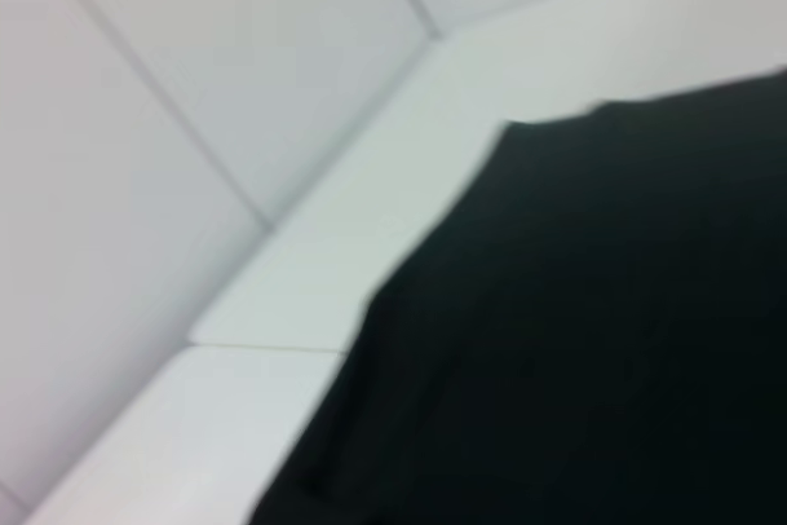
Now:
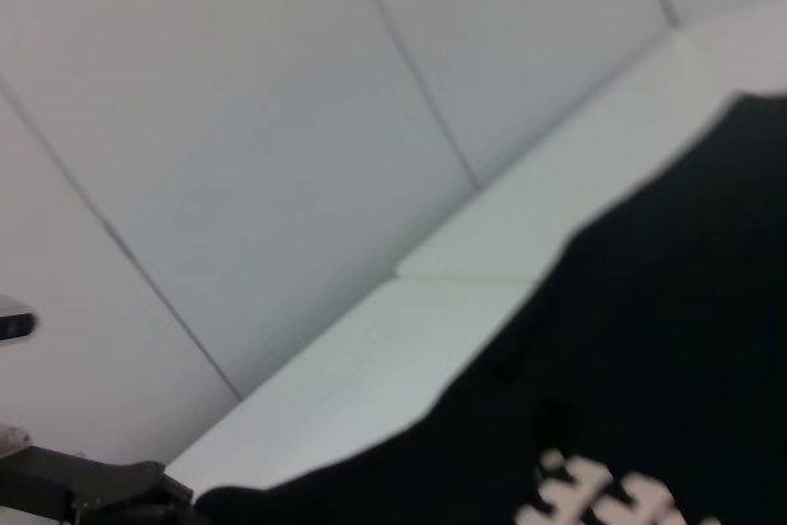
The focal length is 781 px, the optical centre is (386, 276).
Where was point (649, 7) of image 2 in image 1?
[414, 21]
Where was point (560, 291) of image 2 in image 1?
[362, 364]
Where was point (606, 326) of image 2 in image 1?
[413, 407]
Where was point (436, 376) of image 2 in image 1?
[242, 479]
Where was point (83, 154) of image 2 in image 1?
out of view
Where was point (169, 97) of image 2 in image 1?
out of view
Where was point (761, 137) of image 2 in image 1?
[536, 171]
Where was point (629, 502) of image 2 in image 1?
out of view
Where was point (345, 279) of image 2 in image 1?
[132, 353]
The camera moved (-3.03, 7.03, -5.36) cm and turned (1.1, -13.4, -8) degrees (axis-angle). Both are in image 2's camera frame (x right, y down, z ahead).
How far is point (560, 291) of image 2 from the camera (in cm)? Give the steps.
Match in image 1: (362, 364)
Lens distortion: small
Corrected for the turn = (362, 364) rotated by (-1.1, 13.4, 8) degrees = (533, 390)
Parallax in y = 390 − 291 = 99 px
Pixels from centre = 390 − 276 = 114 px
Depth = (focal length × move down − pixels from centre × move ahead) / parallax = (781 × 7.03 − 114 × (-5.36)) / 99 = (5490.43 − (-611.04)) / 99 = 6101.47 / 99 = 61.6 cm
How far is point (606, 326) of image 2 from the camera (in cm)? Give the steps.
Match in image 1: (413, 407)
Lens distortion: small
Corrected for the turn = (413, 407) rotated by (-1.1, 13.4, 8) degrees = (580, 443)
Parallax in y = 443 − 326 = 117 px
Pixels from centre = 443 − 276 = 167 px
Depth = (focal length × move down − pixels from centre × move ahead) / parallax = (781 × 7.03 − 167 × (-5.36)) / 117 = (5490.43 − (-895.12)) / 117 = 6385.55 / 117 = 54.6 cm
